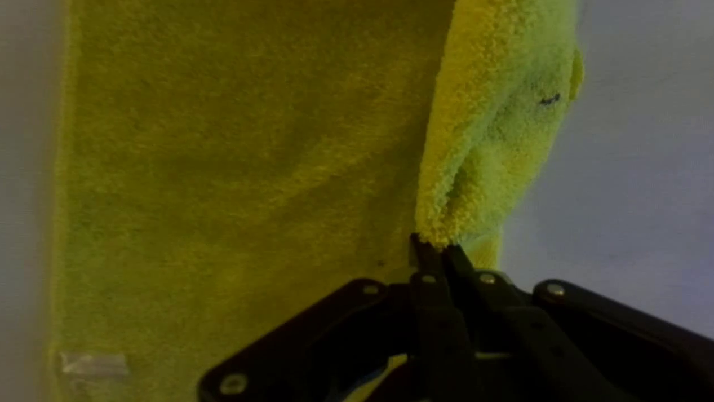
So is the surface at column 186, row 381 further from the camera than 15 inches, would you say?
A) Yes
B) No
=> B
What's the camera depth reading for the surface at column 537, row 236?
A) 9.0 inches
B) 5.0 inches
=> A
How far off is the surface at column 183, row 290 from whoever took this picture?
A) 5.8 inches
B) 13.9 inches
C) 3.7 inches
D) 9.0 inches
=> D
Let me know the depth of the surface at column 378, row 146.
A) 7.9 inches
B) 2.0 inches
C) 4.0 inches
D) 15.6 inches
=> A
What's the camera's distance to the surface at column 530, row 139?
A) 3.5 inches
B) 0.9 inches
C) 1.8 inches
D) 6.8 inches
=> D
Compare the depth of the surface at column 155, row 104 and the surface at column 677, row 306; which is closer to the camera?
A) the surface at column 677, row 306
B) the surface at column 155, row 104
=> B
